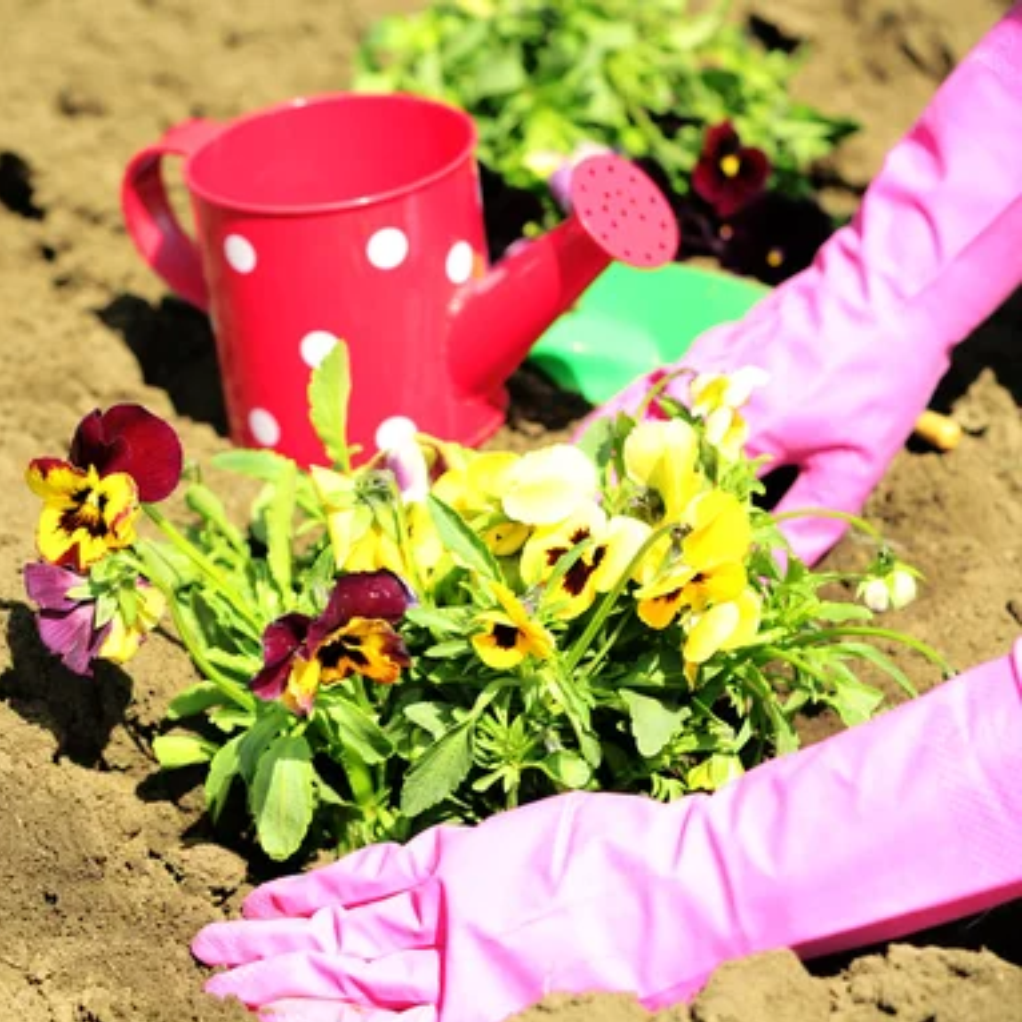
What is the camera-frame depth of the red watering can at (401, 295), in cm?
148.6
